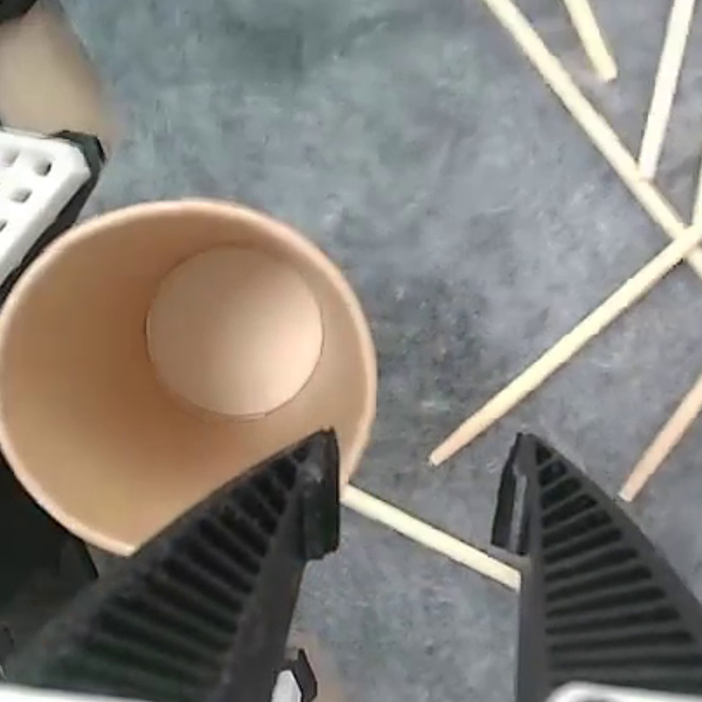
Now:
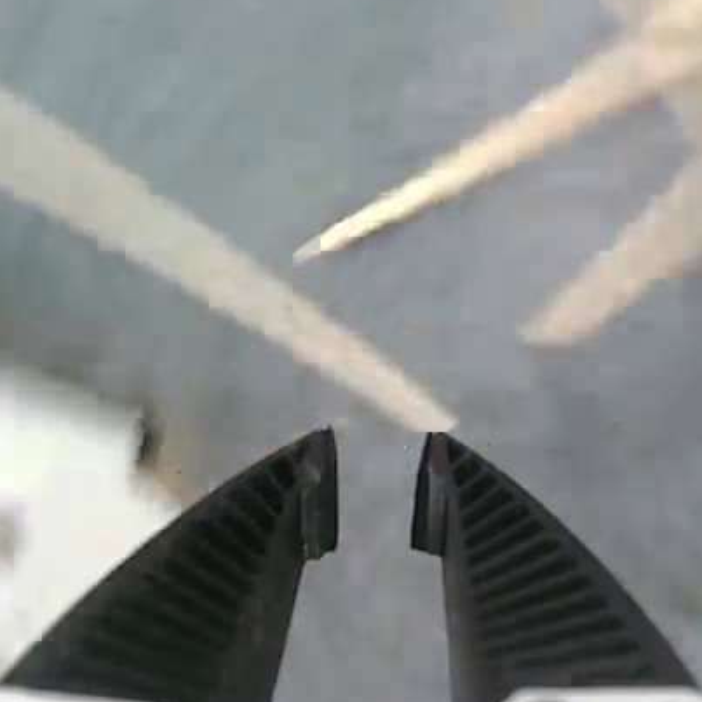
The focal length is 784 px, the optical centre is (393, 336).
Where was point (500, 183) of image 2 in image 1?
[555, 382]
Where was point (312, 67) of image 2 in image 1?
[391, 330]
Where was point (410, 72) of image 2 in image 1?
[465, 317]
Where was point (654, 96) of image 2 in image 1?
[651, 292]
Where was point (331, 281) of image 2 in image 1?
[438, 494]
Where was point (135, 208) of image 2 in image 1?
hidden
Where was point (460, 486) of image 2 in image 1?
on the gripper
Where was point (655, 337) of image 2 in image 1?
out of view
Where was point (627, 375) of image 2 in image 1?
out of view
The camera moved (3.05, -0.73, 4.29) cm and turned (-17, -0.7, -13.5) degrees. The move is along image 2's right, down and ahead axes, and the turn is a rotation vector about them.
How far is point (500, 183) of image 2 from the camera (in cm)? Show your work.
Same point in image 1: (555, 382)
Lens distortion: small
Without the rotation = (555, 382) rotated by (17, 0.7, 13.5) degrees = (581, 187)
Shift in x = 581 - 500 = 81 px
Pixels from centre = 581 - 393 = 188 px
Depth = (focal length · move right - pixels from centre · move ahead) / shift = (784 · 3.05 - 188 · 4.29) / 81 = (2391.2 - 806.52) / 81 = 1584.68 / 81 = 19.6 cm
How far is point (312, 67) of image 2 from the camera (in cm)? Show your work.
Same point in image 1: (391, 330)
Lens distortion: small
Without the rotation = (391, 330) rotated by (17, 0.7, 13.5) degrees = (431, 93)
Shift in x = 431 - 312 = 119 px
Pixels from centre = 431 - 393 = 38 px
Depth = (focal length · move right - pixels from centre · move ahead) / shift = (784 · 3.05 - 38 · 4.29) / 119 = (2391.2 - 163.02) / 119 = 2228.18 / 119 = 18.7 cm
